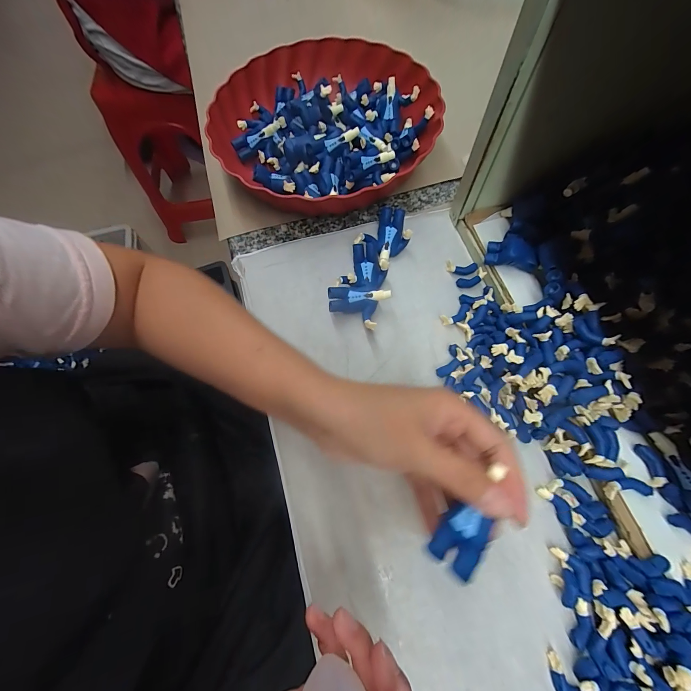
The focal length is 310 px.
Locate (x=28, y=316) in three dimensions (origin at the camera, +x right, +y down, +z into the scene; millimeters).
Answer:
(-183, -17, 179)

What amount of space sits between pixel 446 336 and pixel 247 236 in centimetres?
23.2

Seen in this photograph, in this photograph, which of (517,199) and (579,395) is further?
(517,199)

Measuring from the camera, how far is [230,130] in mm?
345

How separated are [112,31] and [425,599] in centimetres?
119.2

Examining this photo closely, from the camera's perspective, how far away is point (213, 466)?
12.77 inches

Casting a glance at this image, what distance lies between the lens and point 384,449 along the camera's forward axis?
166 mm

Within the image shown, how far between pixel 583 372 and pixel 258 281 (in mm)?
293

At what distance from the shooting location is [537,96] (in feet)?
0.70

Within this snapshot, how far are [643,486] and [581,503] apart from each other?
40 mm

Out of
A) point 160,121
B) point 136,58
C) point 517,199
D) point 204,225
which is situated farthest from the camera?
point 204,225

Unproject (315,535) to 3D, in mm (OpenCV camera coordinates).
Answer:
(-23, 146, 238)

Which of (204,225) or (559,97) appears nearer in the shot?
(559,97)

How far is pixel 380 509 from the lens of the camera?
0.24 metres

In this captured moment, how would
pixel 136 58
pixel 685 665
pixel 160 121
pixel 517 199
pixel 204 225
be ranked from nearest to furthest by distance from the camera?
1. pixel 685 665
2. pixel 517 199
3. pixel 136 58
4. pixel 160 121
5. pixel 204 225

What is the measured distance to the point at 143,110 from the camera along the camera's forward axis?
0.86 m

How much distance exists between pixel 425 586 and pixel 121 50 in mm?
1150

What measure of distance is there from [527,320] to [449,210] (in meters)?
0.15

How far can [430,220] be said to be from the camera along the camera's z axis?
13.03 inches

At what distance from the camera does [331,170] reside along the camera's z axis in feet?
1.03

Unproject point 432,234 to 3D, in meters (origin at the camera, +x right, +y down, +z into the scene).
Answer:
(0.092, -0.117, 0.326)

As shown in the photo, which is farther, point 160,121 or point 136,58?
point 160,121

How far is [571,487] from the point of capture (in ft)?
0.76
